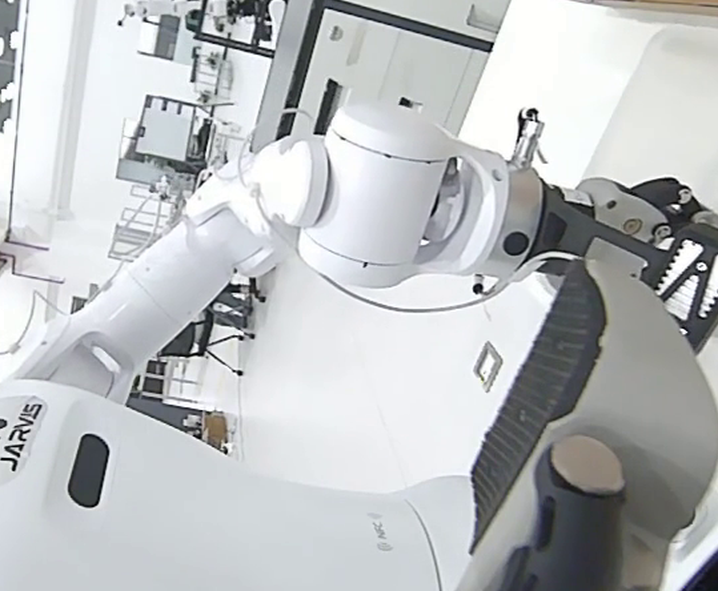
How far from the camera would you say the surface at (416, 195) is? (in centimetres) 38.0 cm
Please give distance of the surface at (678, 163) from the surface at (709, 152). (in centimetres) 2.4 cm
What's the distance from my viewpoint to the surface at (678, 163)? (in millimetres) 542 mm
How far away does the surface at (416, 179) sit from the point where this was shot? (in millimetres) 374 mm
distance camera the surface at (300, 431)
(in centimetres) 402.1 cm
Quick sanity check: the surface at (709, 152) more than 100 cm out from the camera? nope
